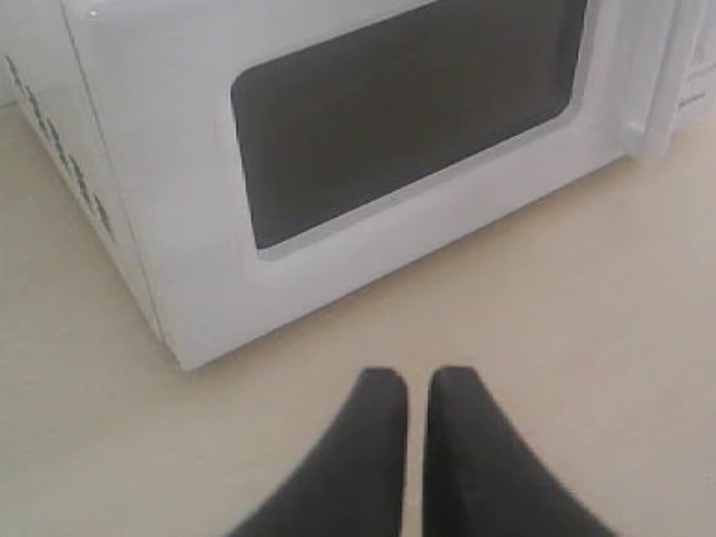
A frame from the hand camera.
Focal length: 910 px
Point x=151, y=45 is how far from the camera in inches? Approximately 14.3 inches.
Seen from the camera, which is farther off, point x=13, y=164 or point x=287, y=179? Point x=13, y=164.
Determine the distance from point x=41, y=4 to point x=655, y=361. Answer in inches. Approximately 14.2 inches.
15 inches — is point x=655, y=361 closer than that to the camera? No.
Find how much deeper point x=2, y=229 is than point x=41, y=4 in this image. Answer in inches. Approximately 8.2 inches.
